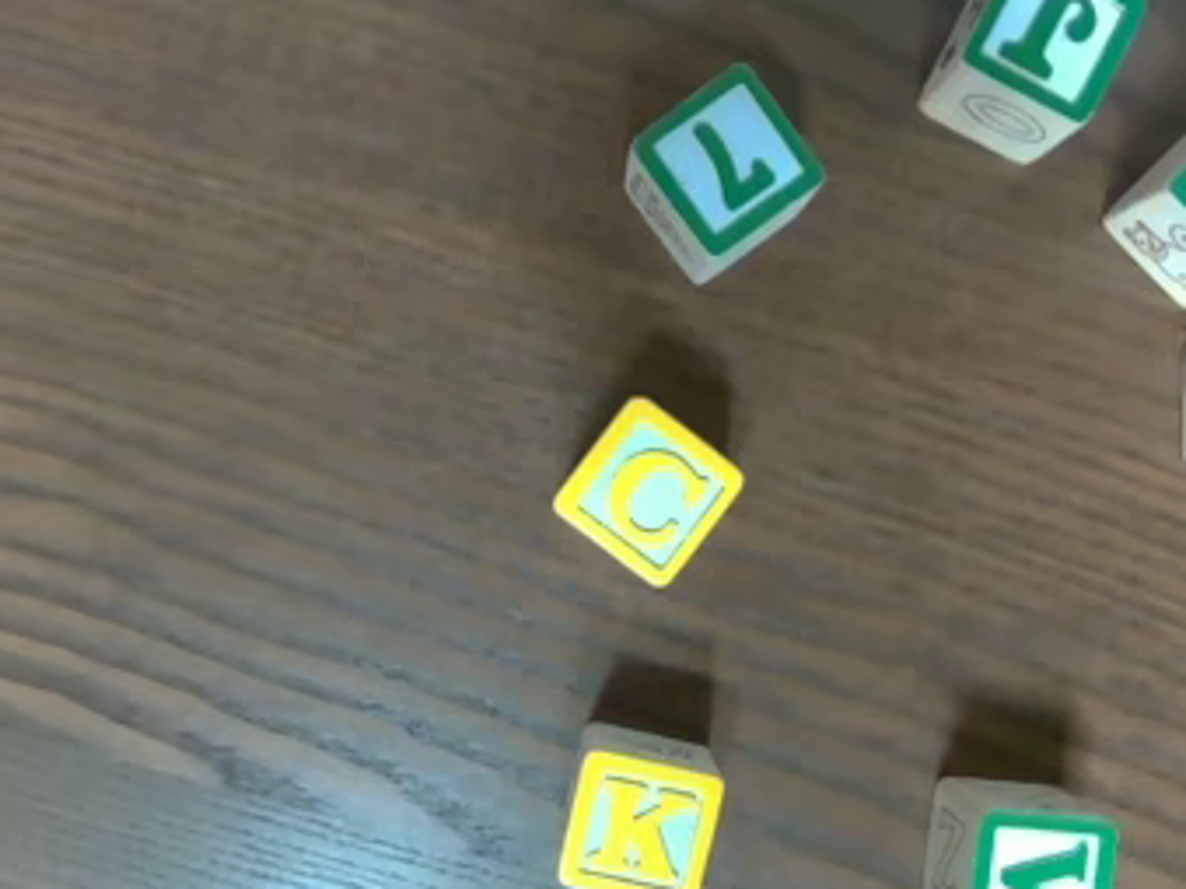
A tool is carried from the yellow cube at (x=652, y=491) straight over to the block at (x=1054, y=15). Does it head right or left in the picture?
right

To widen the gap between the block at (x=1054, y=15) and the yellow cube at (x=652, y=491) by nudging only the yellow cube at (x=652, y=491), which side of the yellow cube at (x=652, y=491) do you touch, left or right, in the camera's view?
right

